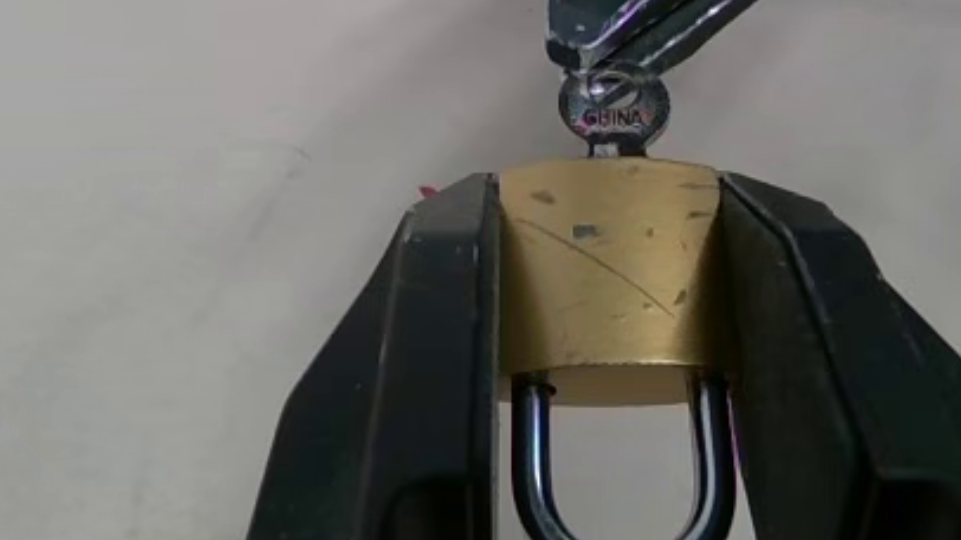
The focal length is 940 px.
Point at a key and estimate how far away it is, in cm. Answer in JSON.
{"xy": [609, 117], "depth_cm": 10.2}
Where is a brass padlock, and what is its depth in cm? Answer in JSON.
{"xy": [609, 299], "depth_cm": 8.8}
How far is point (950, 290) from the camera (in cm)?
22.6
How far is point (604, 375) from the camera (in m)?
0.089
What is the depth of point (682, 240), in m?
0.092
